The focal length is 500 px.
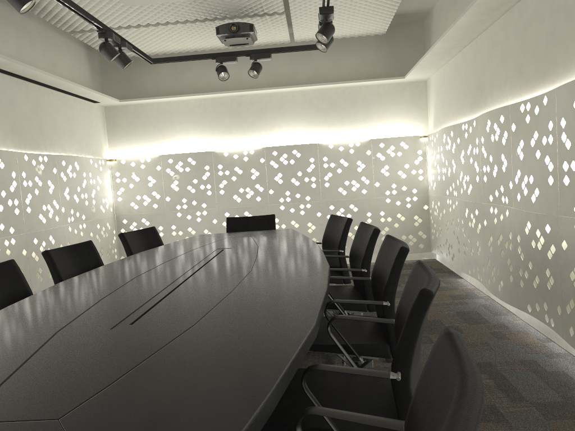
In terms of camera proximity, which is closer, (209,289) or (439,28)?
(209,289)

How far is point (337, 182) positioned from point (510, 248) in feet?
8.32

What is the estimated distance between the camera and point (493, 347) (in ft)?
9.38

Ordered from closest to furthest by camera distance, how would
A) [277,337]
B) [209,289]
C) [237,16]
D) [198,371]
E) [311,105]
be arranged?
[198,371], [277,337], [209,289], [237,16], [311,105]

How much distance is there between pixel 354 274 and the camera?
297 cm

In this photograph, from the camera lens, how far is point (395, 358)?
126 cm

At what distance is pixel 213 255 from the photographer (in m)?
2.75

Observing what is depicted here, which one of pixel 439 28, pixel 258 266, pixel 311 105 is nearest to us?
pixel 258 266

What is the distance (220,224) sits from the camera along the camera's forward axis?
18.7 ft

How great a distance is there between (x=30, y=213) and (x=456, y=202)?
144 inches

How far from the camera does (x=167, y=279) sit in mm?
2146

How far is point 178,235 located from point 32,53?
2.36m

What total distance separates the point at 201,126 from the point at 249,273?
3.92 meters

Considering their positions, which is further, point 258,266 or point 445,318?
point 445,318

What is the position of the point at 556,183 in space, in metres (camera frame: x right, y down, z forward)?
(1.39, -0.17, 2.58)

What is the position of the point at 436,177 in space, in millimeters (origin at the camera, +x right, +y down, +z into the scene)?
(1524, -387, 5091)

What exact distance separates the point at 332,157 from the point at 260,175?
2.72 feet

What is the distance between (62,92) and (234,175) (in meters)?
1.93

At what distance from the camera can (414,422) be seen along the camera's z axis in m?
0.90

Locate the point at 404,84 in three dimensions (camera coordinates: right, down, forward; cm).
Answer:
(131, -147, 559)

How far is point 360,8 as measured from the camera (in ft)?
14.4

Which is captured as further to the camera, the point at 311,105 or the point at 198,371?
the point at 311,105

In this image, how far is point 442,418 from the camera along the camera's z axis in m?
0.67
